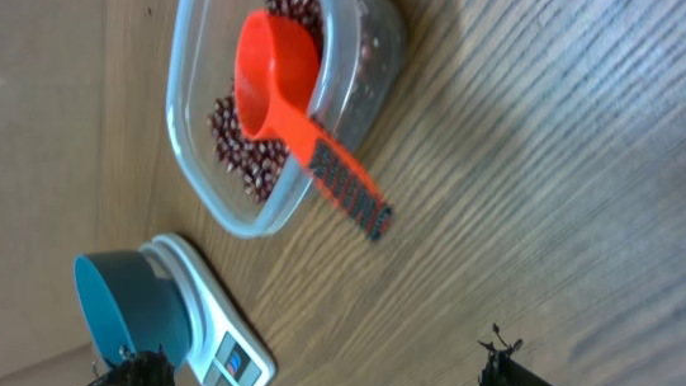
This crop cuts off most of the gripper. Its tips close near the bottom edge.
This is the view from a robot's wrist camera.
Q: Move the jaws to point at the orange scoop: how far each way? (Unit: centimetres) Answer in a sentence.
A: Move 2.7 cm left and 6.0 cm up to align with the orange scoop.
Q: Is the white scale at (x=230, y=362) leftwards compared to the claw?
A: yep
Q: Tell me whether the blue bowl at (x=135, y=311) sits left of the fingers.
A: yep
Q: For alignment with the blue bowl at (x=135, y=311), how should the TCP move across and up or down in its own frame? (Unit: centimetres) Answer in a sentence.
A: The alignment correction needed for the blue bowl at (x=135, y=311) in the end effector's frame is 18.0 cm left and 15.8 cm down.
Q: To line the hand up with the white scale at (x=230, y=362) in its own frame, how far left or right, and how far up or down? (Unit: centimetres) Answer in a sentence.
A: The alignment correction needed for the white scale at (x=230, y=362) in the gripper's own frame is 10.5 cm left and 23.5 cm down.
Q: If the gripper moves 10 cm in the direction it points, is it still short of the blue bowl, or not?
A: yep
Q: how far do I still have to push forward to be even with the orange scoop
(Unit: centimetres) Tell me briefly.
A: Looks like 13.8 cm.
